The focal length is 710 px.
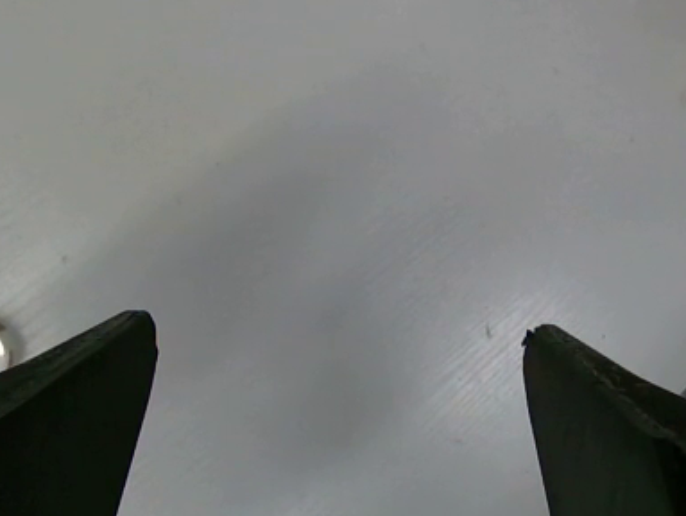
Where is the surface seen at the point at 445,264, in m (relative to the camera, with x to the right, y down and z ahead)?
(0.052, 0.003, 0.360)

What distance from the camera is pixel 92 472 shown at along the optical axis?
12.0cm

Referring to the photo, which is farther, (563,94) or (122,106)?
(563,94)

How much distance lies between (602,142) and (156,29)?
0.247 meters

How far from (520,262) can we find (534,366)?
0.242 m

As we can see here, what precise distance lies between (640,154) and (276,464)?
0.879ft

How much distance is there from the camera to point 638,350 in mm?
395

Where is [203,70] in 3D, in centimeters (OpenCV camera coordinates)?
(-6.5, -8.7, 32.8)

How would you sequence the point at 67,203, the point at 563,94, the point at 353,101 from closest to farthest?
the point at 67,203 → the point at 353,101 → the point at 563,94

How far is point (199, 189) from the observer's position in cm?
32.4

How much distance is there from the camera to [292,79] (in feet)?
1.118

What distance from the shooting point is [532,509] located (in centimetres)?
36.8

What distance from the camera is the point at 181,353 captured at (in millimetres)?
317

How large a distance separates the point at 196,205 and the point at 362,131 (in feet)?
0.296

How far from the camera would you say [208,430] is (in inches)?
12.53

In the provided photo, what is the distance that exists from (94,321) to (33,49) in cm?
12.0

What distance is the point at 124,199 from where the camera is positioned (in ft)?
1.028

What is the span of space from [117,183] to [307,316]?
0.105m

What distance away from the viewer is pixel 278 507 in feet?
1.070

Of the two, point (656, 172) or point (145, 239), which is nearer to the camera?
point (145, 239)

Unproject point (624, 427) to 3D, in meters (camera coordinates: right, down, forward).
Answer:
(0.036, 0.022, 0.090)

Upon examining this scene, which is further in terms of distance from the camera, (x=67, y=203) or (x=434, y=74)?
(x=434, y=74)

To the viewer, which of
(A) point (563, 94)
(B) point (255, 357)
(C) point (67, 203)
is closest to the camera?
(C) point (67, 203)
